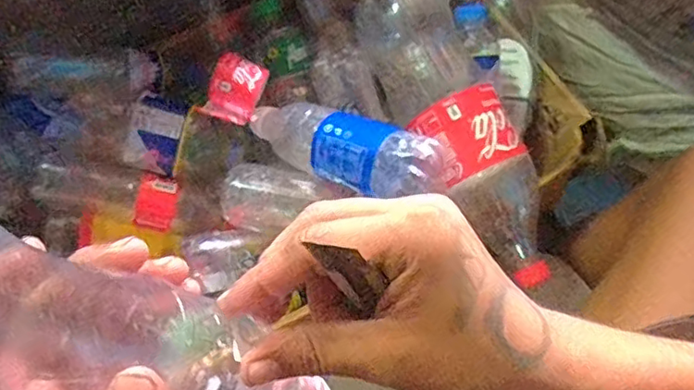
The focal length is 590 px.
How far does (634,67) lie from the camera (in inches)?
27.65

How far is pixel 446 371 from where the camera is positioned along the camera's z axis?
0.225 metres

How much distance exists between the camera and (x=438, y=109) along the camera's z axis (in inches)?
20.26

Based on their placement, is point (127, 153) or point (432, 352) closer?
point (432, 352)

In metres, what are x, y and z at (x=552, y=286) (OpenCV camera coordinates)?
(0.224, 0.100, 0.639)

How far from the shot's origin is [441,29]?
1.825 ft

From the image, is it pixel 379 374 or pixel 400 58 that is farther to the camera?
pixel 400 58

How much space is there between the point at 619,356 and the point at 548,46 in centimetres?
57.3

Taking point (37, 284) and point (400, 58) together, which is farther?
point (400, 58)

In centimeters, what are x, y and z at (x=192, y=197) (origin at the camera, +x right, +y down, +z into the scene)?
(-15.2, 0.2, 58.1)

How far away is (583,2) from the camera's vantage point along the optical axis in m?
0.692

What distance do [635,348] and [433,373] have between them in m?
0.098

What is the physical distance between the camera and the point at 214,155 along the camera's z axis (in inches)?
22.59

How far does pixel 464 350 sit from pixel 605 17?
1.945ft

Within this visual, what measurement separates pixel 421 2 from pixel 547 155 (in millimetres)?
234

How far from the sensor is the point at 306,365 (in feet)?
0.756

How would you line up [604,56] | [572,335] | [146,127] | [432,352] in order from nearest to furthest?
[432,352]
[572,335]
[146,127]
[604,56]

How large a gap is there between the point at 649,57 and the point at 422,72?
311 millimetres

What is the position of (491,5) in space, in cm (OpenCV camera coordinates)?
(16.4, -21.5, 66.5)

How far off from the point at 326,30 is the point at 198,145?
0.577 ft

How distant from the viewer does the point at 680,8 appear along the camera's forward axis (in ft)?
1.957

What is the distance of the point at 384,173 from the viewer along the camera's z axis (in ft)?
1.581

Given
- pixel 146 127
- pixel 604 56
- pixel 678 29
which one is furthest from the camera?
pixel 604 56
